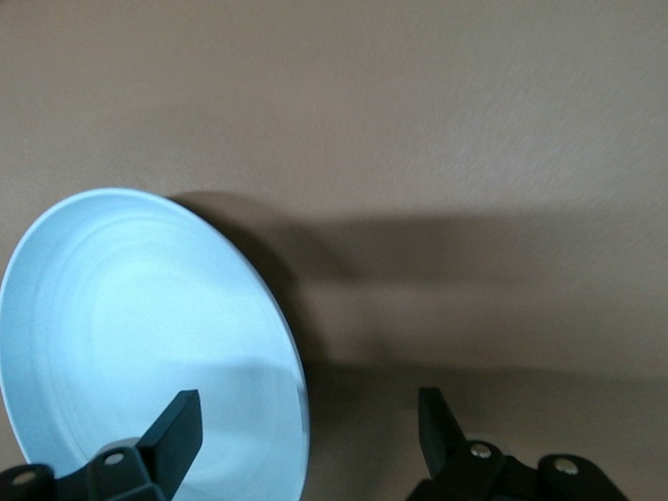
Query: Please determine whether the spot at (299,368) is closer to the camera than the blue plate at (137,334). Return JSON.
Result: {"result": true}
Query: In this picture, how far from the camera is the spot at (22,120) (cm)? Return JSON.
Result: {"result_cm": 23.9}
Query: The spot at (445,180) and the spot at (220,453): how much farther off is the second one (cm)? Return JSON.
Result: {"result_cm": 4.7}
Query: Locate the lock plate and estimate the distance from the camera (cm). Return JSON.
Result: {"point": null, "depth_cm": null}
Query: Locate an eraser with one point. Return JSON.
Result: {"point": null}
